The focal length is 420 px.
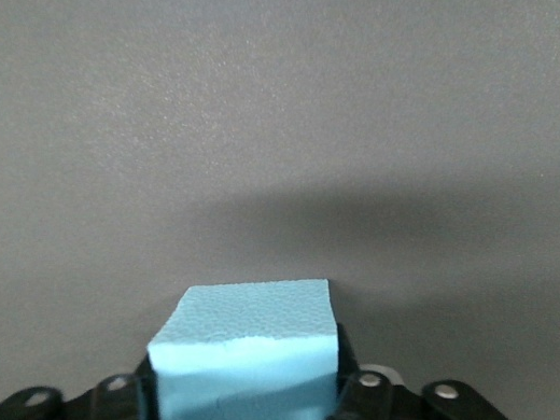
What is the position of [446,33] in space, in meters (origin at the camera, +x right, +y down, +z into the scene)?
(0.064, -0.068, 0.159)

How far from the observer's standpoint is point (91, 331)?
17.8 centimetres

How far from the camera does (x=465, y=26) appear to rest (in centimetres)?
15.9

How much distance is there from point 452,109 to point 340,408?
120mm

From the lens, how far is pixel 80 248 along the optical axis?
0.174 meters

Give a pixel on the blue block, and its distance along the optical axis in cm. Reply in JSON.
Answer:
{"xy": [247, 350], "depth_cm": 12.4}

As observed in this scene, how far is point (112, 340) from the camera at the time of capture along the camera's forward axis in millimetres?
178

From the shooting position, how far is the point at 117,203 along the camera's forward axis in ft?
0.563

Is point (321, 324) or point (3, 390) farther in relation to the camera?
point (3, 390)

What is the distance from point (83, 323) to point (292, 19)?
152 mm

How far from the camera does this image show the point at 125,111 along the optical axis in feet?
0.550

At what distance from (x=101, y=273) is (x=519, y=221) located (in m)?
0.172

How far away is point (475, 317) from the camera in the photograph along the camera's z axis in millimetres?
171

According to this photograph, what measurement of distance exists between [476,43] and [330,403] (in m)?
0.141

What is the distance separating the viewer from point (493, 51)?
15.9 cm

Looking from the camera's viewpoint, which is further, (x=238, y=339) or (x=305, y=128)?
(x=305, y=128)

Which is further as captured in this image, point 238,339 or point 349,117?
point 349,117

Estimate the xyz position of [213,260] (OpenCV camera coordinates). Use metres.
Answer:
(-0.027, 0.021, 0.173)
